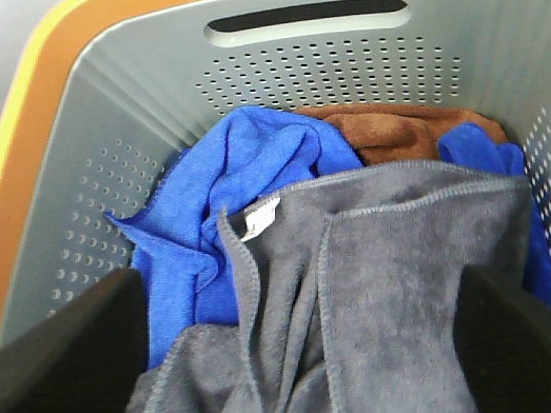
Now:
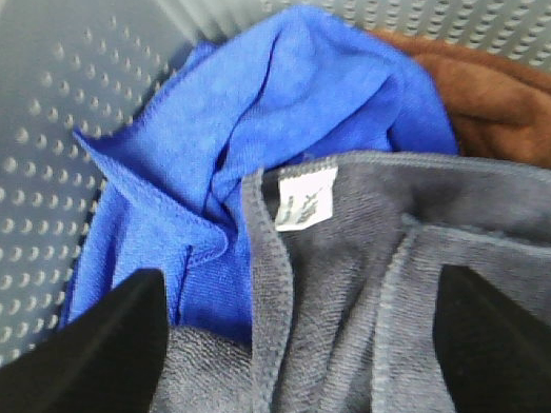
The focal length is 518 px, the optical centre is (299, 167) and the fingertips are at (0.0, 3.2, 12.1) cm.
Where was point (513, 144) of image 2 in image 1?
[407, 157]
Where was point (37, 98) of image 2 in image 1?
[80, 194]
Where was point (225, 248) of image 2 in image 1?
[217, 270]
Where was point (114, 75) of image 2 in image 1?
[127, 177]
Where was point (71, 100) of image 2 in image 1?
[101, 194]
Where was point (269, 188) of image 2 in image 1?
[238, 222]
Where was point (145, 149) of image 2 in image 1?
[155, 220]
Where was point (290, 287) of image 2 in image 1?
[256, 274]
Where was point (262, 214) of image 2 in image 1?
[230, 232]
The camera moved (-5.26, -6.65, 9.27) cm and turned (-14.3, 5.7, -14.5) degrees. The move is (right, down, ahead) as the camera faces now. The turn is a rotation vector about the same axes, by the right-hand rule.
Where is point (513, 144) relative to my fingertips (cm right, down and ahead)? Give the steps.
In image 1: (407, 157)
Lens distortion: small
Corrected for the turn = (407, 157) rotated by (14.3, -5.7, 14.5) degrees = (372, 49)
Parallax in x = 372 − 513 = -141 px
Pixels from centre = 372 − 299 = 73 px
Depth = (focal length × move right − pixels from centre × move ahead) ÷ parallax = (518 × (-5.26) − 73 × 9.27) ÷ (-141) = (-2724.68 − 676.71) ÷ (-141) = -3401.39 ÷ (-141) = 24.1 cm
Right of the camera = (x − centre x) × depth ÷ focal length = (513 − 299) × 24.1 ÷ 518 = 10.0 cm
Down from the camera = (y − centre y) × depth ÷ focal length = (144 − 167) × 24.1 ÷ 518 = -1.1 cm
Offset = (right, down, depth) − fingertips = (10.0, -1.1, 24.1) − (0.0, 3.2, 12.1) = (10.0, -4.3, 12.0) cm
Between the fingers? no
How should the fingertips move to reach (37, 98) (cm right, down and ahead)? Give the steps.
In image 1: (80, 194)
Lens distortion: small
Corrected for the turn = (80, 194) rotated by (14.3, -5.7, 14.5) degrees = (25, -5)
Parallax in y = -5 − 98 = -103 px
Pixels from centre = -5 − 167 = -172 px
Depth = (focal length × move down − pixels from centre × move ahead) ÷ parallax = (518 × (-6.65) − (-172) × 9.27) ÷ (-103) = (-3444.7 − (-1594.44)) ÷ (-103) = -1850.26 ÷ (-103) = 18.0 cm
Right of the camera = (x − centre x) × depth ÷ focal length = (37 − 299) × 18.0 ÷ 518 = -9.1 cm
Down from the camera = (y − centre y) × depth ÷ focal length = (98 − 167) × 18.0 ÷ 518 = -2.4 cm
Offset = (right, down, depth) − fingertips = (-9.1, -2.4, 18.0) − (0.0, 3.2, 12.1) = (-9.1, -5.6, 5.9) cm
Between the fingers? no
